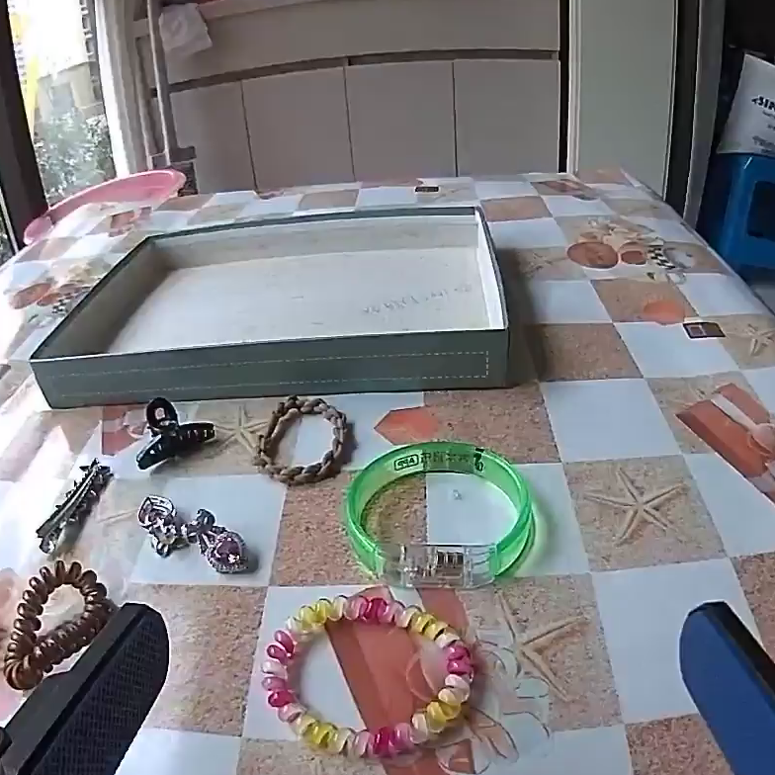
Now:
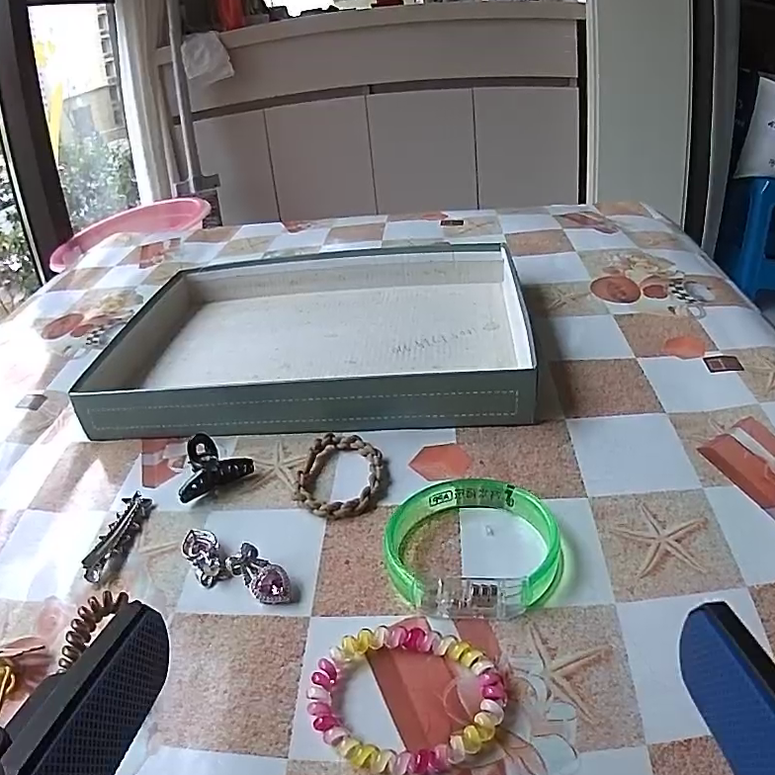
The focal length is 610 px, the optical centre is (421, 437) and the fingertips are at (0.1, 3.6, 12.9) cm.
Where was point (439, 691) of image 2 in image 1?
[402, 665]
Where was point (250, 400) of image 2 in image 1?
[212, 364]
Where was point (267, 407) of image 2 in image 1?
[229, 370]
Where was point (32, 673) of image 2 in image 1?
out of view
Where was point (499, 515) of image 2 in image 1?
[468, 479]
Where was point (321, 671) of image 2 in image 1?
[277, 644]
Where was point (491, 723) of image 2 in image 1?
[457, 699]
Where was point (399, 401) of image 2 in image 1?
[366, 363]
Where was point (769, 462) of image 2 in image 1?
[751, 429]
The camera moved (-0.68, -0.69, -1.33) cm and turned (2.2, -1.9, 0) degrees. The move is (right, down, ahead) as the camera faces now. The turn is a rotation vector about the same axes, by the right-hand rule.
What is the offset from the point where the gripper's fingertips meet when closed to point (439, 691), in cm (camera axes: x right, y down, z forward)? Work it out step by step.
Match in image 1: (402, 665)
Lens distortion: too large to triangulate
Depth by eye ≈ 21.5 cm
Right of the camera ≈ 0.7 cm
Down from the camera ≈ 9.5 cm
Offset = (right, down, depth) - fingertips = (0.7, 9.5, 21.5) - (0.1, 3.6, 12.9) = (0.6, 5.9, 8.6) cm
Between the fingers? no
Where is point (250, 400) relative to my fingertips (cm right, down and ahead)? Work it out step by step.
Match in image 1: (212, 364)
Lens distortion: too large to triangulate
Depth by eye ≈ 33.7 cm
Right of the camera ≈ -9.7 cm
Down from the camera ≈ -2.1 cm
Offset = (right, down, depth) - fingertips = (-9.7, -2.1, 33.7) - (0.1, 3.6, 12.9) = (-9.8, -5.7, 20.8) cm
Between the fingers? no
